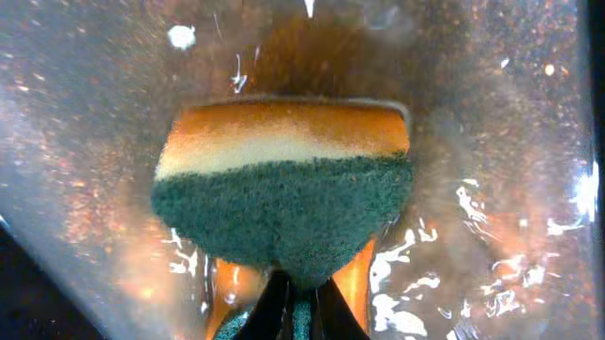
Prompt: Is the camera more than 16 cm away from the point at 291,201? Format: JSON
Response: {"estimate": false}

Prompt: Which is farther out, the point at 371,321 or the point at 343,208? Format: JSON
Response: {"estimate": "point at 371,321"}

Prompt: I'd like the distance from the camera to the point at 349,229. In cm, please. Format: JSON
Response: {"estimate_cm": 8.1}

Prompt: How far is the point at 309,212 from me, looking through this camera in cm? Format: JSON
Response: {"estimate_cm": 7.9}

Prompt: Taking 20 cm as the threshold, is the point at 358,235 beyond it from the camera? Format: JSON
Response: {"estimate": false}

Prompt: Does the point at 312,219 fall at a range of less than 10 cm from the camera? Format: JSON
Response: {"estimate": true}

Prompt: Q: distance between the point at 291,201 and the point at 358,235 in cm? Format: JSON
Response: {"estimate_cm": 2.1}

